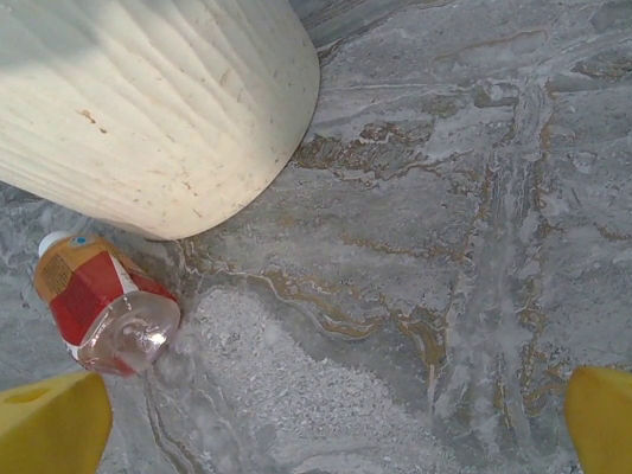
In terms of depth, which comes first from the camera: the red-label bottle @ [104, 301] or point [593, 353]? point [593, 353]
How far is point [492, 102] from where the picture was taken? 0.266 metres
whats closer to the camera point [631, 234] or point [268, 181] point [631, 234]
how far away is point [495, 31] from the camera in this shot 0.286 metres
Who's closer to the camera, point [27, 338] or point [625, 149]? point [625, 149]
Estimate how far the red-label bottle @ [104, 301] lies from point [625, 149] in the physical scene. 0.289 metres
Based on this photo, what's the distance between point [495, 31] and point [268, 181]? 0.178 metres
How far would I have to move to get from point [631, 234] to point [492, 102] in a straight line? 0.107 metres
